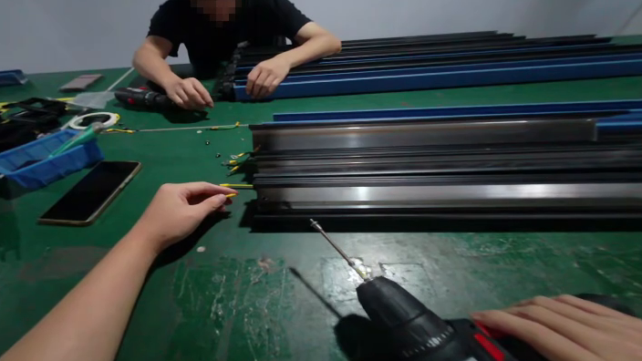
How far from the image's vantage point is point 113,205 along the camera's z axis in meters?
0.379

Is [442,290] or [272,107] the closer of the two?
[442,290]

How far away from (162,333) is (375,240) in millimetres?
256

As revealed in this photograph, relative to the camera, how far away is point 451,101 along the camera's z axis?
729 millimetres

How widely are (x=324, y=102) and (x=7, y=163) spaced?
62.4cm

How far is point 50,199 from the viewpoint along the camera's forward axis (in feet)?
1.257

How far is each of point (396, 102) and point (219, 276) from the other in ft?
2.031

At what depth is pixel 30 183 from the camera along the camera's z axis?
384mm

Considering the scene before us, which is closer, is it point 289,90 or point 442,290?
point 442,290

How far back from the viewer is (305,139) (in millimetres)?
465

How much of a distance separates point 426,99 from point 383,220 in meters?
0.477

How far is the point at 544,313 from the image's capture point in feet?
0.787

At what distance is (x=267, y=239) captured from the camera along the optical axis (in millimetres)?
347

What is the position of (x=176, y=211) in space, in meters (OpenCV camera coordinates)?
(-0.156, 0.044, 0.295)

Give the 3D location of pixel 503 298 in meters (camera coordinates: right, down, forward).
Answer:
(0.169, 0.149, 0.310)

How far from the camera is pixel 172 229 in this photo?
0.286m

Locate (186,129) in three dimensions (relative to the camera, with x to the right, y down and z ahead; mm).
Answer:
(-281, -143, 577)

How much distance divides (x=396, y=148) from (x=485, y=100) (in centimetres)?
39.7

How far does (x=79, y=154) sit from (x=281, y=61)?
510mm

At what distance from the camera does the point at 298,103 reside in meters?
0.689
